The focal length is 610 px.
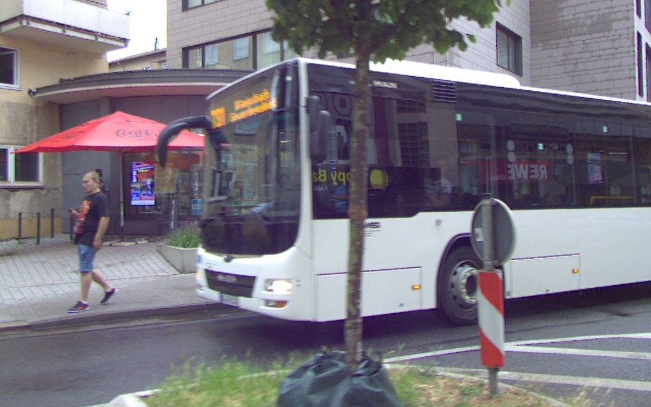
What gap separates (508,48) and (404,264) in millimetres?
26173

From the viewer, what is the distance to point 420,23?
370cm

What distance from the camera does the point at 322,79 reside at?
6454mm

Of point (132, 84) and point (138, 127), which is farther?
point (132, 84)

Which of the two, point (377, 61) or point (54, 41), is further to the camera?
point (54, 41)

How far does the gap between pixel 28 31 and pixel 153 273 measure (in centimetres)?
954

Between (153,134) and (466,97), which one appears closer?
(466,97)

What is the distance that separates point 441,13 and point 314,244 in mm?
2999

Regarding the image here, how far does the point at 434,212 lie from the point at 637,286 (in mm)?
5198

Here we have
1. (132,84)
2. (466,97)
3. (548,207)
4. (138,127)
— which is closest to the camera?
(466,97)

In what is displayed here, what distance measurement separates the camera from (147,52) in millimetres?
71131

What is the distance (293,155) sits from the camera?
904cm

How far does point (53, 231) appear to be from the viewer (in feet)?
57.0

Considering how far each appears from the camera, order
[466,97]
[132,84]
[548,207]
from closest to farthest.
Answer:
[466,97], [548,207], [132,84]

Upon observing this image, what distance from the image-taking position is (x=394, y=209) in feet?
22.8

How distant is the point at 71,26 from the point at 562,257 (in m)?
14.5

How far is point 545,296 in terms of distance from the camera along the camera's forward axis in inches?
378

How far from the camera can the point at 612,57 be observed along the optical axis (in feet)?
92.0

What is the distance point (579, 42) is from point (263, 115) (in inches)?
1000

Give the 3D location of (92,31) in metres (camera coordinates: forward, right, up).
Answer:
(18.47, -7.36, 5.23)

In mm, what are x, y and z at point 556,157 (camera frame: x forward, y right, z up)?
(12692, 4654, 901)

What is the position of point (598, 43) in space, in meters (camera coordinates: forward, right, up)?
(28.38, 12.33, 7.00)

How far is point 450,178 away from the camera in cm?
799
